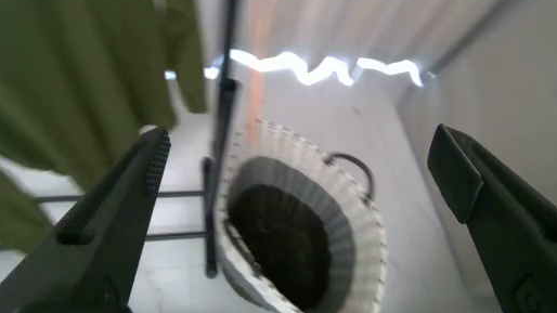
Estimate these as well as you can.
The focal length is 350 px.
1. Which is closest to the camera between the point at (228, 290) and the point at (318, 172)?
point at (318, 172)
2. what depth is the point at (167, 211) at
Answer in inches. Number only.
46
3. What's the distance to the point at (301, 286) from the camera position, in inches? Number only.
45
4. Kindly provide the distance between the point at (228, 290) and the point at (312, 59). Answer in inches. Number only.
39
